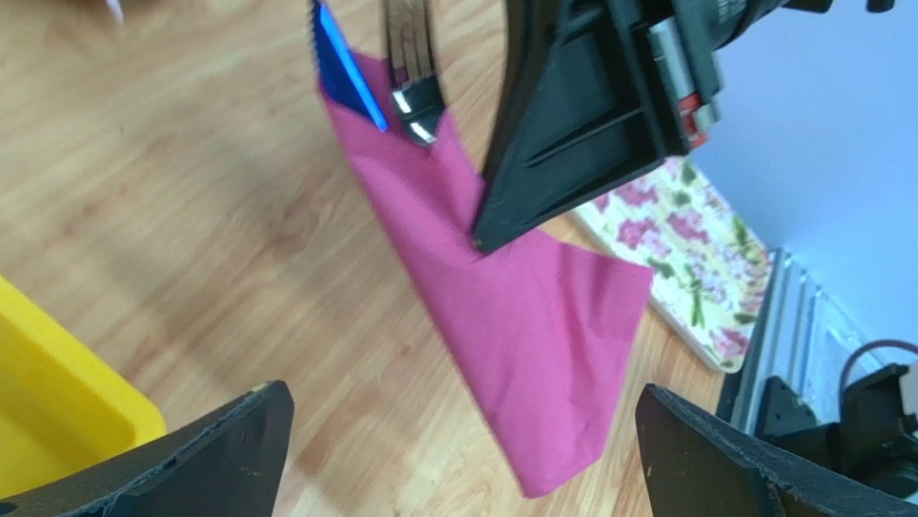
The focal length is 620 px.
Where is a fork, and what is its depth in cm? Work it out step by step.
Position in the image: (414, 62)
Endpoints: (388, 63), (434, 57)
Span in the image = √((434 − 388)² + (63 − 57)²) = 46 px
Real span ≈ 1.7 cm
Depth = focal length × real span / span in the image = 620 × 1.7 / 46 = 22.9 cm
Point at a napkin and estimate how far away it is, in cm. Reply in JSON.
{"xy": [520, 320], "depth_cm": 25.9}
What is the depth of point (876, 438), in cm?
45.0
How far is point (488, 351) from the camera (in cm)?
25.7
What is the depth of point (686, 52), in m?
0.22
